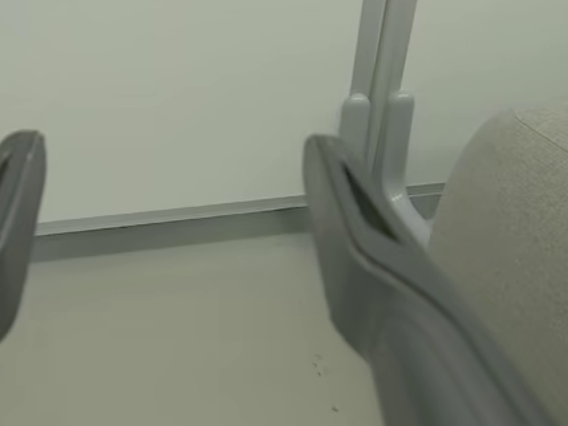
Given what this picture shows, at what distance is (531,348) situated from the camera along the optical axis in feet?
2.105

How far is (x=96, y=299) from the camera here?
86.0cm

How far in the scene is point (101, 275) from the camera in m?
0.902

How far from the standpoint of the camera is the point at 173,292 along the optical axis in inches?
34.97

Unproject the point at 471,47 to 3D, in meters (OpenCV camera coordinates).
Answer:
(0.261, -0.234, 0.954)

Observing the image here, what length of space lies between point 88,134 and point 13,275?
2.501 ft

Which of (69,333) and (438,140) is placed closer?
(69,333)

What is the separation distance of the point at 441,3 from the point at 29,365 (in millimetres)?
699

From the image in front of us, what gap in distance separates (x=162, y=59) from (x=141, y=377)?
1.253 ft

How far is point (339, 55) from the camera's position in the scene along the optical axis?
0.883 m

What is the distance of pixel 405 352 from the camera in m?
0.084

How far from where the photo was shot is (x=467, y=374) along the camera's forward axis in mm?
79

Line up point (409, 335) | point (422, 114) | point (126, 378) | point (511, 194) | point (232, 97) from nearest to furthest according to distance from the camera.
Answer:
1. point (409, 335)
2. point (511, 194)
3. point (126, 378)
4. point (232, 97)
5. point (422, 114)

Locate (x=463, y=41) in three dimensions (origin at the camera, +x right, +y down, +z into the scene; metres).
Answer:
(0.248, -0.240, 0.944)

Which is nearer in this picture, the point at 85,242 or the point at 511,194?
the point at 511,194

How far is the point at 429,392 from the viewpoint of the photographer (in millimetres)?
79

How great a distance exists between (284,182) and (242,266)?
134 millimetres

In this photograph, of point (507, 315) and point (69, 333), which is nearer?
point (507, 315)

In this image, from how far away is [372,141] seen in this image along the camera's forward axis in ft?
3.188

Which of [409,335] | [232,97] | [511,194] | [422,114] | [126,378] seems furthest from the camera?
[422,114]

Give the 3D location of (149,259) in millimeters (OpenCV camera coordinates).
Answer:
(-191, 67, 939)

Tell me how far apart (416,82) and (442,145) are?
0.122 m

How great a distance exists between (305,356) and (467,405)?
2.517 ft
